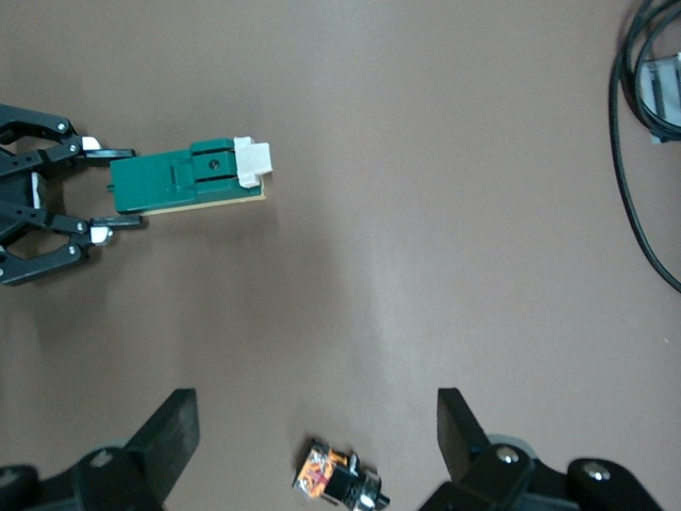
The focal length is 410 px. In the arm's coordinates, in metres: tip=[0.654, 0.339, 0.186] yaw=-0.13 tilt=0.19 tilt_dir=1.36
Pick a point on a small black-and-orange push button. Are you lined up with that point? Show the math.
Small black-and-orange push button: at (338, 483)
Going straight down, the gripper lands at: (325, 343)
Error right in the image ≈ 0.009 m
Error up in the image ≈ -0.108 m
Image right, in the arm's axes = (cos(yaw), sin(yaw)) = (cos(-0.13), sin(-0.13)) = (0.992, -0.130)
Image up, in the arm's axes = (-sin(yaw), cos(yaw)) = (0.130, 0.992)
Move = error right × image right + error up × image up = 0.009 × (0.992, -0.130) + (-0.108) × (0.130, 0.992) = (-0.005, -0.108) m
Goal = tip + move = (0.654, 0.339) + (-0.005, -0.108) = (0.649, 0.231) m
Length of the move = √((-0.005)² + (-0.108)²) = 0.108 m
Lined up (within 0.02 m)? 0.108 ≥ 0.02, so no
